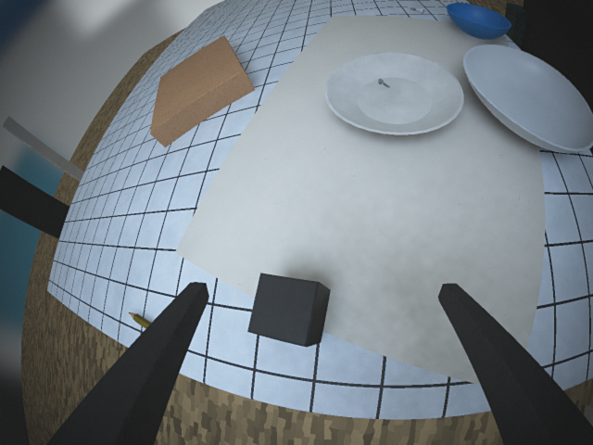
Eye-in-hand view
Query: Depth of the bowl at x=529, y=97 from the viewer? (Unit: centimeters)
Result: 17.8 centimeters
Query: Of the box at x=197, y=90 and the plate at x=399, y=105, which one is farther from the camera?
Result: the box
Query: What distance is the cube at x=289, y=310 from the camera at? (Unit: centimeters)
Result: 14.7 centimeters
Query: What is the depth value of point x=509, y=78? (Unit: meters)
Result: 0.193 meters
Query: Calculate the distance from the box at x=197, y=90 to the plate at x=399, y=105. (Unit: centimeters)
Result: 28.3 centimeters
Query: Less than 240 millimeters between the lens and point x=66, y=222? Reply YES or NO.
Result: NO
